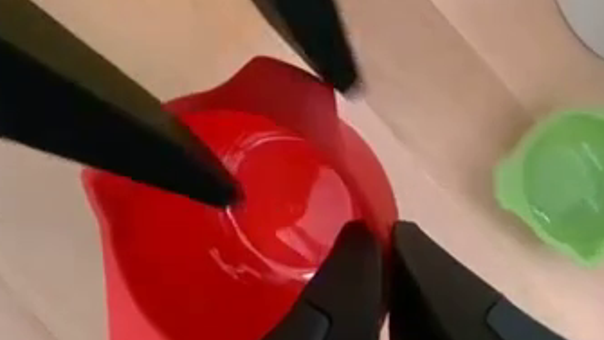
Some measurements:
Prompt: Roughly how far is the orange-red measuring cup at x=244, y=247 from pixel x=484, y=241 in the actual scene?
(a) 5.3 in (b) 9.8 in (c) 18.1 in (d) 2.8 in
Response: a

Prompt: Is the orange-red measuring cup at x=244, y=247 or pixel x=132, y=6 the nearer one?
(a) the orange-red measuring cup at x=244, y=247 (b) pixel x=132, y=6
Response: a

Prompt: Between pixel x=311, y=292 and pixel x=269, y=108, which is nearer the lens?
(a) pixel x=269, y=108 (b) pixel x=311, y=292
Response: b

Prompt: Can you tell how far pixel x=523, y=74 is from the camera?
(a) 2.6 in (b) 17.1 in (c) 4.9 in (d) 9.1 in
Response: d

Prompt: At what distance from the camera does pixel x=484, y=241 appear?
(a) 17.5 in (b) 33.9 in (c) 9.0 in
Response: c

